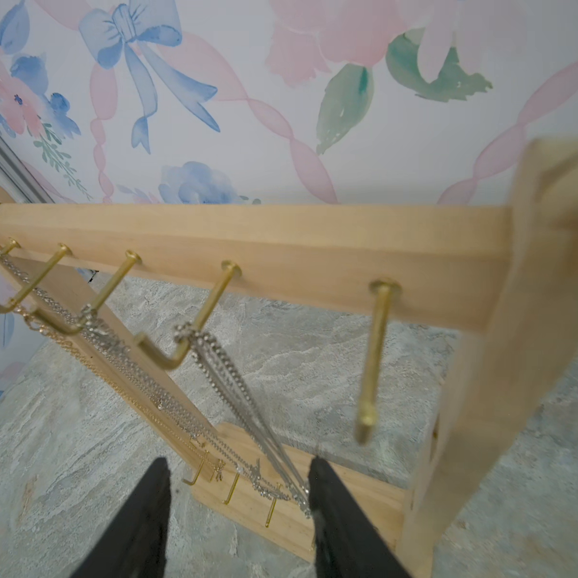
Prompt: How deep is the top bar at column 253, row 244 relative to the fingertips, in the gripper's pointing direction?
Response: approx. 1.5cm

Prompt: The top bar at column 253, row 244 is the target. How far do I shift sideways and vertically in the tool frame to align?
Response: 0.1cm right, 6.1cm up

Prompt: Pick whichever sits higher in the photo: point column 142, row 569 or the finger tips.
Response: the finger tips

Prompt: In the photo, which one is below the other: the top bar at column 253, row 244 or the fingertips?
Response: the fingertips

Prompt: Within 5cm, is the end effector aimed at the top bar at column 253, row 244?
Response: no

